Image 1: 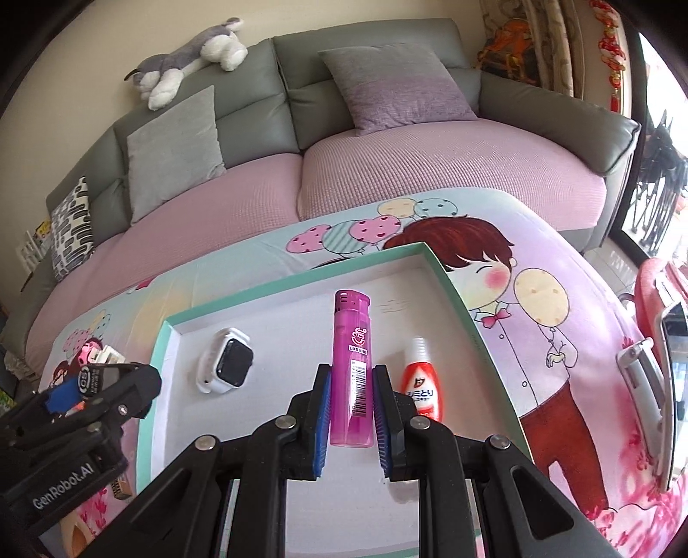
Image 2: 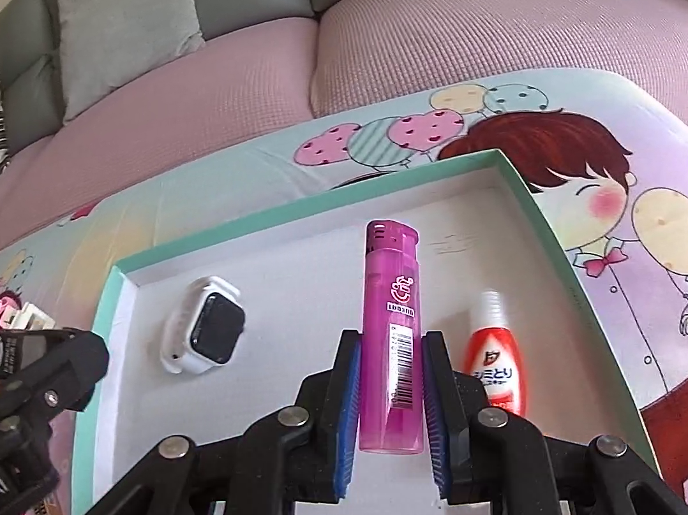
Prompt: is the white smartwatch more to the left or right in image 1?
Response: left

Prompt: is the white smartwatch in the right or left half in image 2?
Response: left

